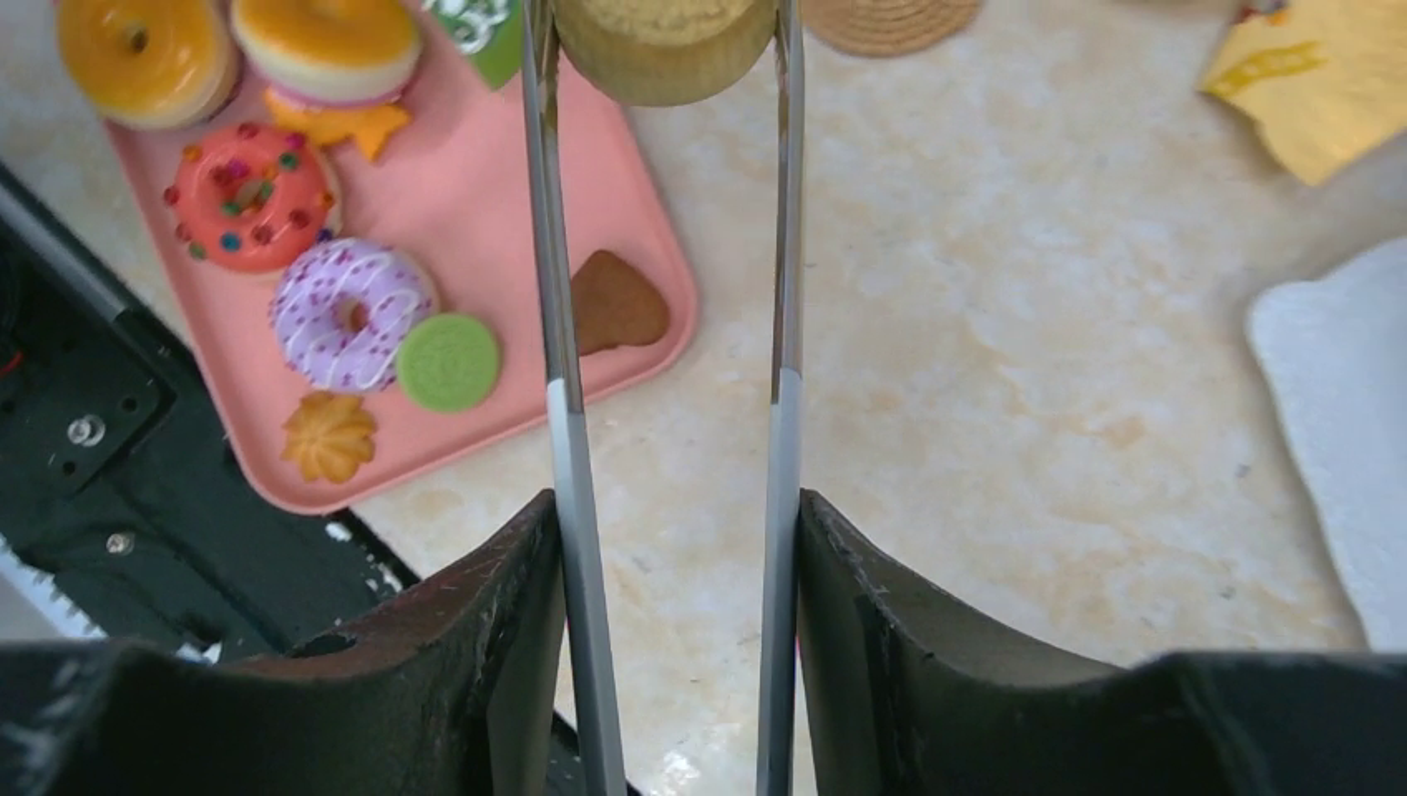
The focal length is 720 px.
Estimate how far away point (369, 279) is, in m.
0.300
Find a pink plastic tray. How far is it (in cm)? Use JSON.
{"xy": [437, 199], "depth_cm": 33.1}
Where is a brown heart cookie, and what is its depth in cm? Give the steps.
Position in the image: (618, 302)
Edges: (610, 252), (626, 343)
Size in pixels = √((626 - 610)² + (343 - 252)²) = 92 px
Actual size ≈ 4.2 cm
Distance = focal length · actual size / size in pixels = 720 · 4.2 / 92 = 32.9 cm
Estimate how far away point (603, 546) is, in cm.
33.3
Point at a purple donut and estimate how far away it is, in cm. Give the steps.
Position in the image: (354, 282)
Edges: (308, 376), (387, 247)
Size in pixels = √((387 - 308)² + (376 - 247)²) = 151 px
Actual size ≈ 6.4 cm
Distance = focal length · actual size / size in pixels = 720 · 6.4 / 151 = 30.5 cm
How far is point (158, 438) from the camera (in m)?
0.333
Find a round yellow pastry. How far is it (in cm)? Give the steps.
Position in the image: (148, 57)
Edges: (65, 64), (238, 64)
Size in pixels = 238 - 65 = 173 px
Actual size ≈ 7.0 cm
Distance = focal length · actual size / size in pixels = 720 · 7.0 / 173 = 29.1 cm
